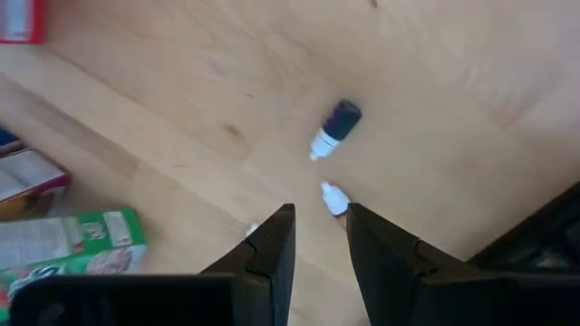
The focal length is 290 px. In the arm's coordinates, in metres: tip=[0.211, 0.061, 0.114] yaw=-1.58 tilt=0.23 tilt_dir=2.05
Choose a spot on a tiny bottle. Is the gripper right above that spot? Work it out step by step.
Tiny bottle: at (334, 126)
Spot straight below the gripper: (337, 129)
Error right in the image ≈ -0.001 m
Error up in the image ≈ 0.002 m
Image right, in the arm's axes = (cos(yaw), sin(yaw)) = (cos(-1.58), sin(-1.58)) = (-0.009, -1.000)
Image up, in the arm's axes = (-sin(yaw), cos(yaw)) = (1.000, -0.009)
Move = error right × image right + error up × image up = -0.001 × (-0.009, -1.000) + 0.002 × (1.000, -0.009) = (0.002, 0.001) m
Goal = tip + move = (0.211, 0.061) + (0.002, 0.001) = (0.213, 0.062) m
Distance to move = √(0.002² + 0.001²) = 0.002 m
Lined up (within 0.02 m)? 0.002 < 0.02, so yes
